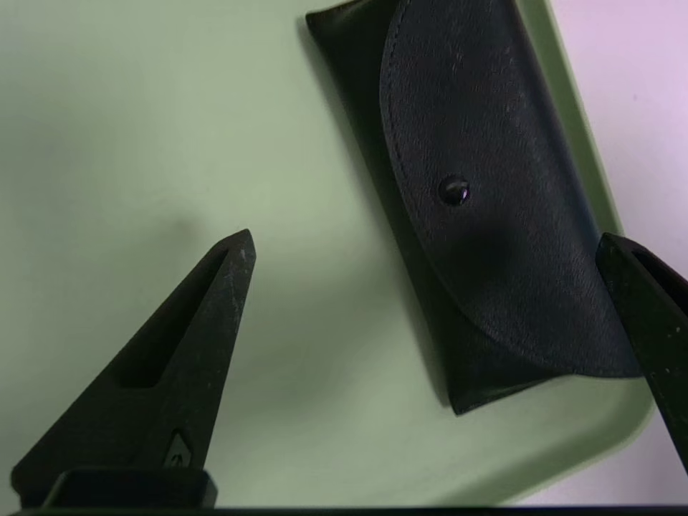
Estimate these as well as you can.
Query: Is the black leather case at x=490, y=216 at less than 9 cm from the camera? Write 1 for yes and 0 for no.
Result: 0
Query: camera to point x=116, y=209 distance pls
Result: 17.1 cm
Query: Is point x=620, y=130 further away from the camera than point x=229, y=385? Write 1 for yes and 0 for no.
Result: 1
Query: Verify: point x=0, y=291 has smaller depth from the camera than point x=631, y=223. Write 1 for yes and 0 for no.
Result: 1
Query: Which is nearer to us in this shot, point x=481, y=430 or point x=101, y=384?
Result: Point x=101, y=384
Query: Point x=631, y=223 to the black leather case at x=490, y=216, how far?
Result: 9.4 cm
